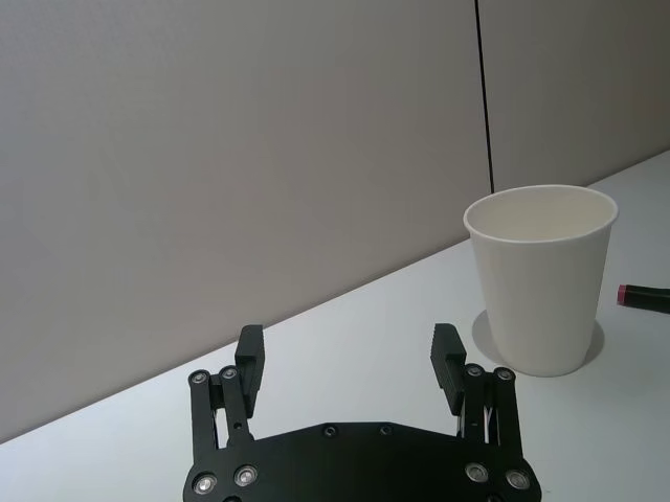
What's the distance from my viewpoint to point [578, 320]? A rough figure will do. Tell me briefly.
I'd estimate 26 cm.
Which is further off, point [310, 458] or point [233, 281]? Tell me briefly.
Point [233, 281], by depth.
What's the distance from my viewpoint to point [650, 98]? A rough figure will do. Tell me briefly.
Depth: 55 cm.
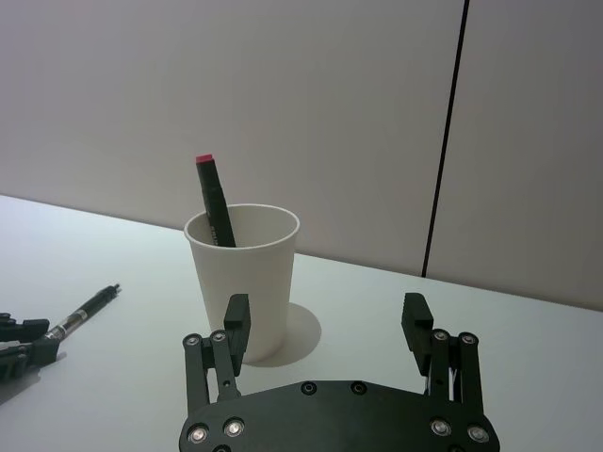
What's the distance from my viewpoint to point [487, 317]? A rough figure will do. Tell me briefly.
I'd estimate 37 cm.
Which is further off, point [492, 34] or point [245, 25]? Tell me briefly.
Point [245, 25], by depth.
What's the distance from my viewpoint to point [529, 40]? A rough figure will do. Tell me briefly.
Depth: 32 cm.
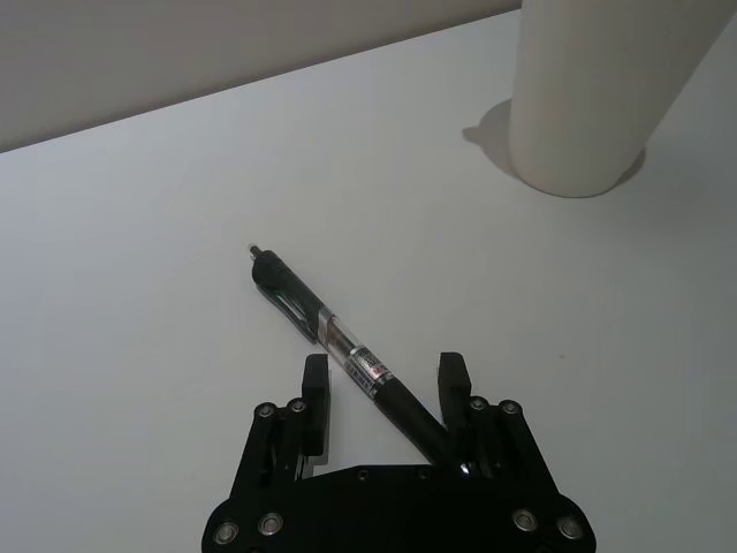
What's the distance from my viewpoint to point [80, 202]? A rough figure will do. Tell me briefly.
I'd estimate 25 cm.
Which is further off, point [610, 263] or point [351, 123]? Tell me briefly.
Point [351, 123], by depth.
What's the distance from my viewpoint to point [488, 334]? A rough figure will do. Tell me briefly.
Depth: 19 cm.
